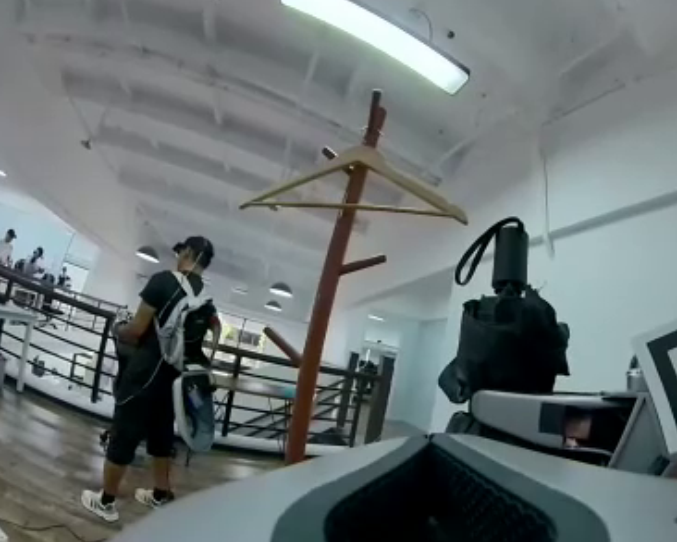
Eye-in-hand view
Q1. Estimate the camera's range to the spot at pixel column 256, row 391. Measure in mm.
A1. 2398 mm

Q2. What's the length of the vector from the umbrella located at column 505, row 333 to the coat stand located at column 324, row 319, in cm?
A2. 34.2 cm

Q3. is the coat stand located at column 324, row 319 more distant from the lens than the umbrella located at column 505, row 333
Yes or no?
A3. yes

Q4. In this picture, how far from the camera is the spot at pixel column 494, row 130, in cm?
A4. 220.7 cm

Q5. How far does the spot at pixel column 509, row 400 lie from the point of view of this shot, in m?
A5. 0.151 m

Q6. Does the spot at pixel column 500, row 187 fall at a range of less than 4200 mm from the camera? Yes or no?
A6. yes

